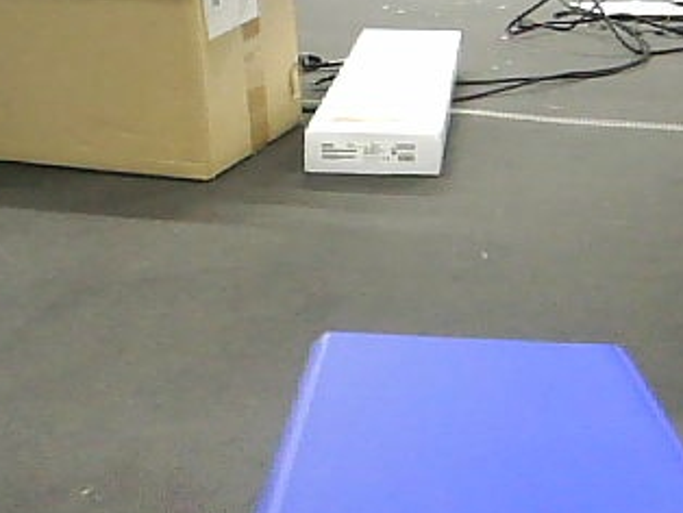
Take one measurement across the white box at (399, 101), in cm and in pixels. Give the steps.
Real size ~ 13.7 cm
Opposite edges: (323, 100), (450, 103)
Size in pixels = sqrt((450 - 323)**2 + (103 - 100)**2) = 127 px
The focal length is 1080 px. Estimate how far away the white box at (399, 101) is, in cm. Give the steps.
Distance from the camera = focal length * real size / size in pixels = 1080 * 13.7 / 127 = 116.5 cm
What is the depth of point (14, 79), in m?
1.052
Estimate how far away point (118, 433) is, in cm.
62.9
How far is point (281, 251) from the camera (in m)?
0.902
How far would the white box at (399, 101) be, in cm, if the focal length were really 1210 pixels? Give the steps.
Distance from the camera = focal length * real size / size in pixels = 1210 * 13.7 / 127 = 130.5 cm
